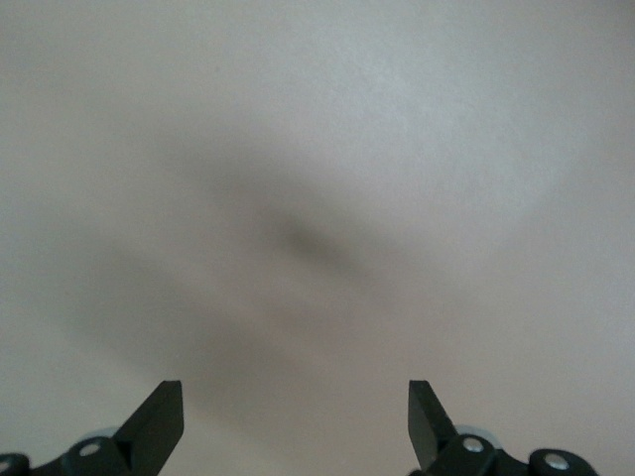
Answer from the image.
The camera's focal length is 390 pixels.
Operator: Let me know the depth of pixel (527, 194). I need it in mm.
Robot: Somewhere near 365 mm.
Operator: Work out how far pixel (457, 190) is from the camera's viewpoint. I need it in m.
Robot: Maybe 0.369 m.
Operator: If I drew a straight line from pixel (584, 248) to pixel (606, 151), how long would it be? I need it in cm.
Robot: Straight line: 9.3 cm.
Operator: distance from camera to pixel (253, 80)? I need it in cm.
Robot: Maybe 35.7 cm.
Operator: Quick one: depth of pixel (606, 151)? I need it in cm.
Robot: It's about 34.9 cm away.
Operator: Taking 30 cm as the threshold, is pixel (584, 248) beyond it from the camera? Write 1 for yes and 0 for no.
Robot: 1
